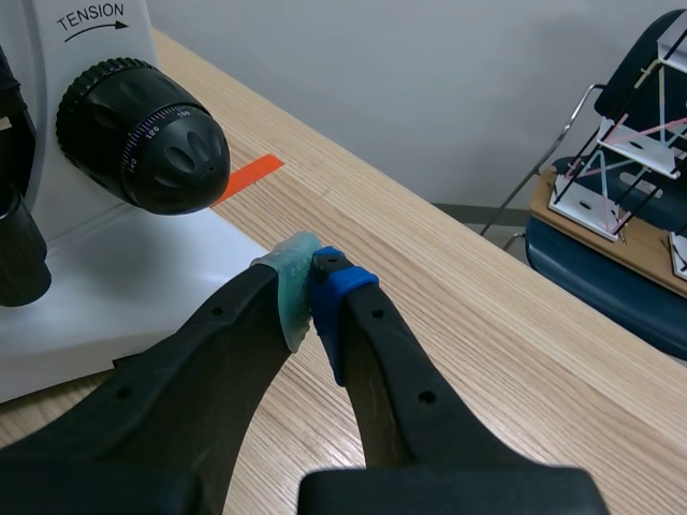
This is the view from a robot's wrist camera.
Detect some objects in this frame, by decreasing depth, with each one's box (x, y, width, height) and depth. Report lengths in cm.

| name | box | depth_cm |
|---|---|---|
| blue chair | [480, 10, 207, 225] | 84.7 |
| white machine | [549, 13, 138, 267] | 82.2 |
| blue chair | [525, 218, 162, 142] | 79.8 |
| orange tape strip | [214, 154, 70, 52] | 38.1 |
| white machine | [0, 0, 264, 401] | 16.3 |

